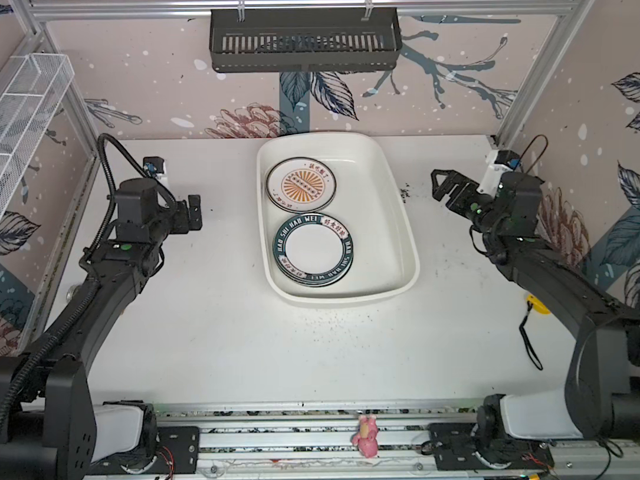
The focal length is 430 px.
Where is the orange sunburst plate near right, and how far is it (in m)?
(295, 184), 1.117 m
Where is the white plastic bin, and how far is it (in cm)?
(386, 265), 96.7 cm
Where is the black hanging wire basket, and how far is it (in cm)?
(275, 48), 107.3 cm
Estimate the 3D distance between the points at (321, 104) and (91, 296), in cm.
83.0
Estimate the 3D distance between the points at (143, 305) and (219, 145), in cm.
52.5
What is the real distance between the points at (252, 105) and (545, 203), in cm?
80.1
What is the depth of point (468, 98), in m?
1.172
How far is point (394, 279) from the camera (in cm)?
95.7
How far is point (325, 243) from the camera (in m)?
0.989
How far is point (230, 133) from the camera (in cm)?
125.9
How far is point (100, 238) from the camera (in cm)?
65.4
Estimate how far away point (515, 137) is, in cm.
122.5
